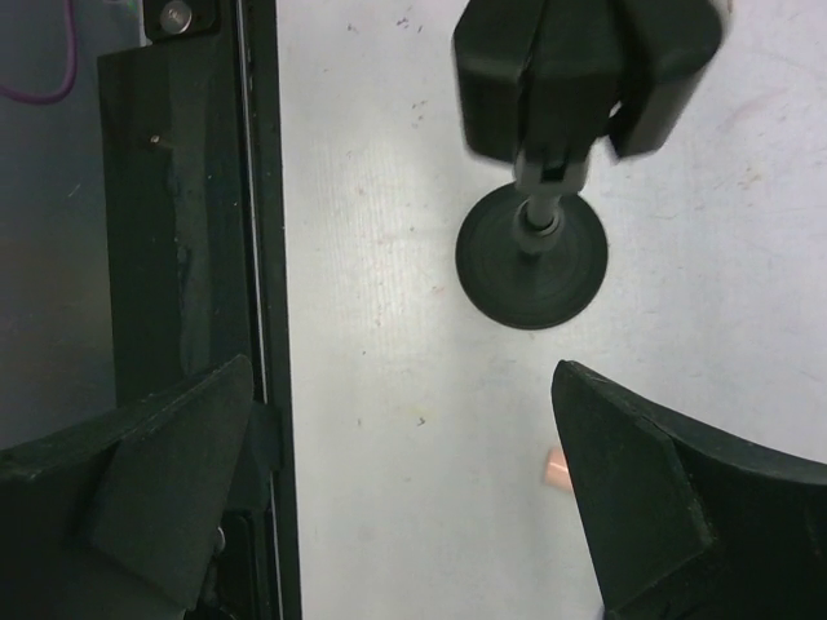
If the end effector travels 7 cm straight along where it's pointed, does it stop short of the black round disc seen at (526, 291)? Yes or no?
yes

Left or right of the claw is the black round disc seen at (526, 291)?
right

